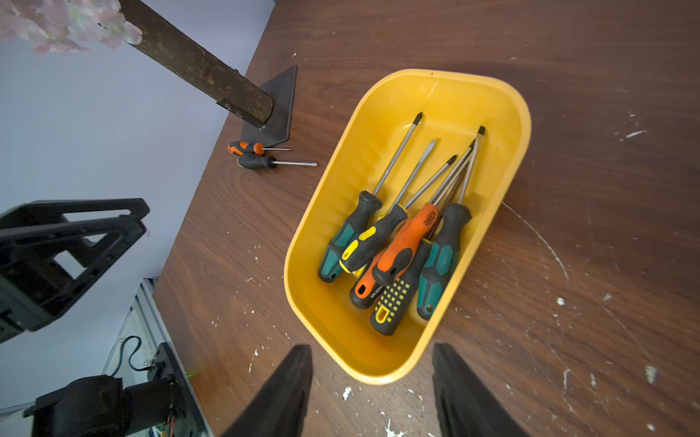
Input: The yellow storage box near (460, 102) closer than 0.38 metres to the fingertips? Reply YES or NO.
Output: YES.
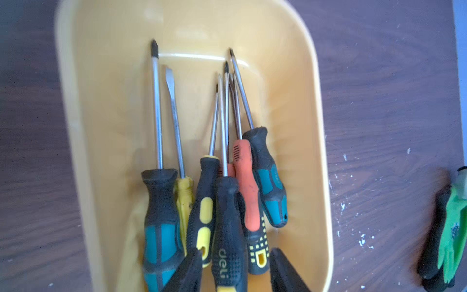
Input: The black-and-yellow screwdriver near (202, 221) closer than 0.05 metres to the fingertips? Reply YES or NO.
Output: YES.
